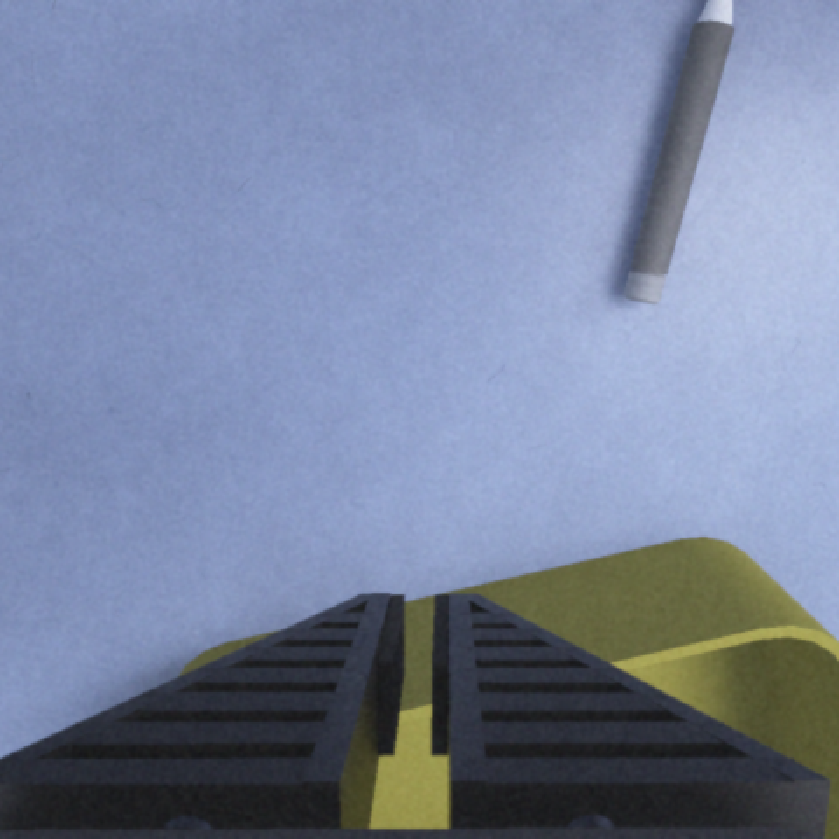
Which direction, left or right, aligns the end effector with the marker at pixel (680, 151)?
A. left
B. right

B

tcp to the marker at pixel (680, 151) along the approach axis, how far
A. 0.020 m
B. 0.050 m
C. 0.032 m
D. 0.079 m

D

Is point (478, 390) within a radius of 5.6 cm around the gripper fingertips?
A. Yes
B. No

B

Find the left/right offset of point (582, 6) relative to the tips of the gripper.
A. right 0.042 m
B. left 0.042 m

A

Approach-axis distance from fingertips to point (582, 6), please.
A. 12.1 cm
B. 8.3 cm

B

